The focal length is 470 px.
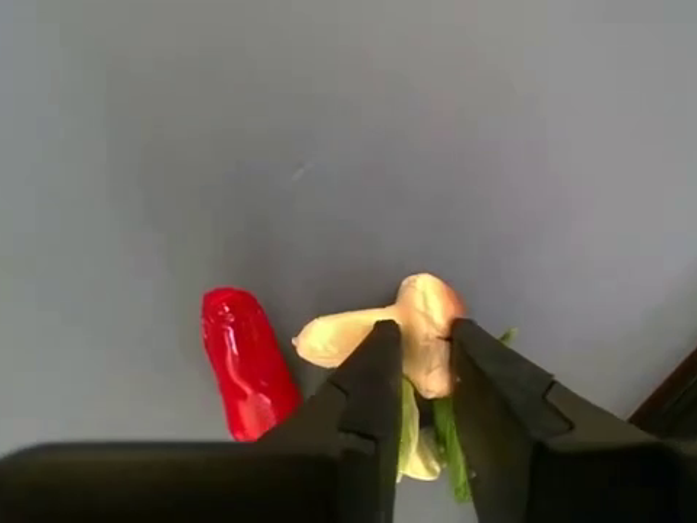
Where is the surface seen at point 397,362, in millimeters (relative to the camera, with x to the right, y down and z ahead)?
(9, 18, 82)

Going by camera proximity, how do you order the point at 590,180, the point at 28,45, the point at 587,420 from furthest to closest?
the point at 590,180 → the point at 28,45 → the point at 587,420

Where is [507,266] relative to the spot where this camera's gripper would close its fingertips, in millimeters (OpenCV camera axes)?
(19, -17, 2)

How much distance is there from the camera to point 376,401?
6.6 centimetres

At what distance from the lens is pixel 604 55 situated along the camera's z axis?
97 mm

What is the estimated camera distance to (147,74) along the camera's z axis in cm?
8.9

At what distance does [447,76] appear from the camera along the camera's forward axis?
0.312 ft

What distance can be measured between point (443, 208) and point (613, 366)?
2.71 inches

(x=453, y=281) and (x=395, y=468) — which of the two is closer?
(x=395, y=468)

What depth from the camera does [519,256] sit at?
110 millimetres

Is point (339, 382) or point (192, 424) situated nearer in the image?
point (339, 382)

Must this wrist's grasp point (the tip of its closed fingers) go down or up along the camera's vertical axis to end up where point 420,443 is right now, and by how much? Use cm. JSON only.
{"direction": "down", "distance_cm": 2.1}

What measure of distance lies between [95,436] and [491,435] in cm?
8.9

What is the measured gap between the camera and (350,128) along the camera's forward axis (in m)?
0.096

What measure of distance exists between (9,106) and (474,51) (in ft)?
0.288

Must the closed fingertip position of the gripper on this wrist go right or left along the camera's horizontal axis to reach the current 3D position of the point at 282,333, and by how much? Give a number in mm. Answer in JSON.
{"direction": "left", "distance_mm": 34}

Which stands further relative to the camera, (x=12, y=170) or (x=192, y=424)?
(x=192, y=424)

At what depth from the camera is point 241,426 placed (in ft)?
0.332

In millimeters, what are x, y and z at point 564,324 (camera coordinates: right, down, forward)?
(56, 16, 118)

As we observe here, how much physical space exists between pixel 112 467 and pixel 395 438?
0.046 m

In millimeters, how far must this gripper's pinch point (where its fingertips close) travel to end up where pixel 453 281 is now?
15

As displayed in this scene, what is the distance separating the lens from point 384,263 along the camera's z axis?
107 millimetres

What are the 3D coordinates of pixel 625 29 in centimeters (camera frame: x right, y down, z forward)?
(5.9, -5.0, 9.6)

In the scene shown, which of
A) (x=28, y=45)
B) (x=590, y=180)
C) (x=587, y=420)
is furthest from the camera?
(x=590, y=180)

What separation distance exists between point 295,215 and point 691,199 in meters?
0.097

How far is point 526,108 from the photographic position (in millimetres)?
99

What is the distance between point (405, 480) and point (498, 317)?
52 mm
